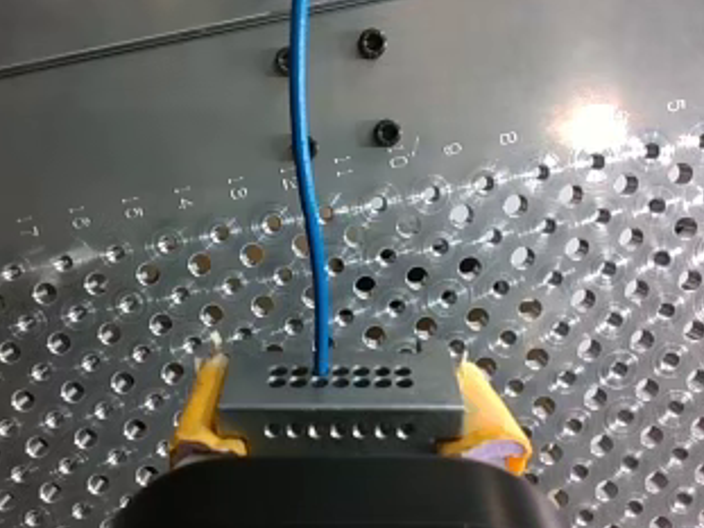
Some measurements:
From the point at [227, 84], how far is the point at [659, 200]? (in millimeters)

Roughly 164mm.

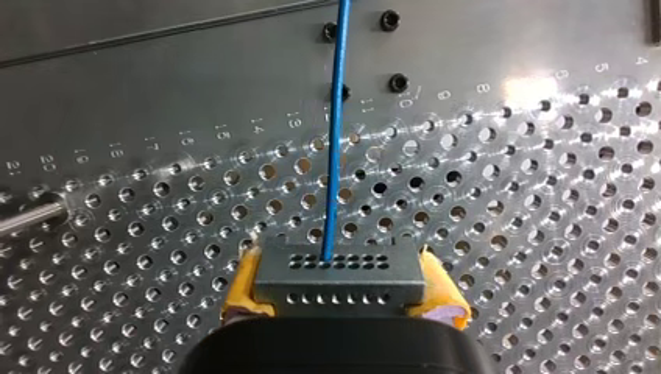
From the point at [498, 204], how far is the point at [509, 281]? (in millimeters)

Roughly 44mm.

